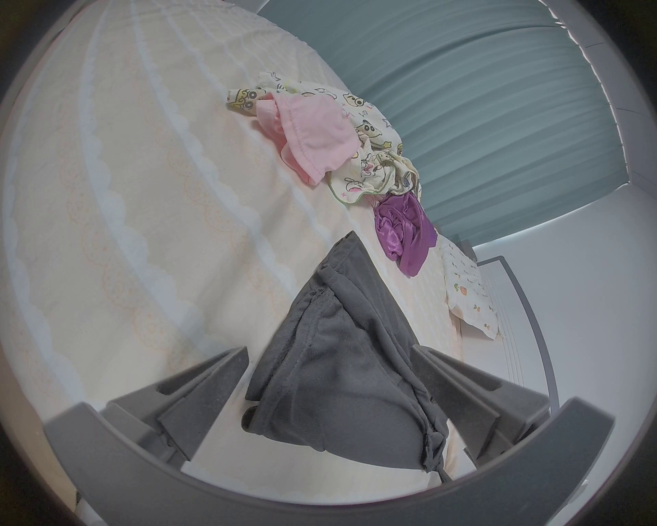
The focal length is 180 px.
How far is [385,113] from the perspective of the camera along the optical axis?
1.093 metres

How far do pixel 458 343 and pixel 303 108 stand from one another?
3.604ft

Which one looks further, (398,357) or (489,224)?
(489,224)

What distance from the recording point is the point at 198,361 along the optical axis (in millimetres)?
81

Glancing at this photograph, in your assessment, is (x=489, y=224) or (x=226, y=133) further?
(x=489, y=224)

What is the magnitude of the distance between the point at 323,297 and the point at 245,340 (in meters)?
0.076

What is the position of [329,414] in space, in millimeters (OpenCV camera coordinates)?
(1, 122, 117)

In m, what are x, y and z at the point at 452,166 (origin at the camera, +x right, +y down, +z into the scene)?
(0.982, -0.765, 1.127)

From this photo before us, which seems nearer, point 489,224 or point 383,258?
point 383,258

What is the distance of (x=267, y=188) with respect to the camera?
0.158m

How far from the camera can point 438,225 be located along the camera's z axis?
146.6cm

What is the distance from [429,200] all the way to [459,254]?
582 mm

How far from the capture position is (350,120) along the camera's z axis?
244mm

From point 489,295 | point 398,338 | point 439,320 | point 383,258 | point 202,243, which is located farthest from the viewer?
point 489,295

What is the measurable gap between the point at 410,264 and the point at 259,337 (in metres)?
0.325

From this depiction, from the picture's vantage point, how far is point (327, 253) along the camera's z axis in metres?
0.200

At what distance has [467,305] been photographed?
0.683m

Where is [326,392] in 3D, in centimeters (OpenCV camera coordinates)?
(-0.1, 10.4, 12.3)

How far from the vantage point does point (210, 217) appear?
0.373 ft

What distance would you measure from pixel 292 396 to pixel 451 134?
66.42 inches

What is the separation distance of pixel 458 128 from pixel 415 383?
5.360 feet

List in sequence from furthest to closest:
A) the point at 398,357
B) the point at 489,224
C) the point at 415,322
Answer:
the point at 489,224 > the point at 415,322 > the point at 398,357

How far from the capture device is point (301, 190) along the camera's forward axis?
0.646ft
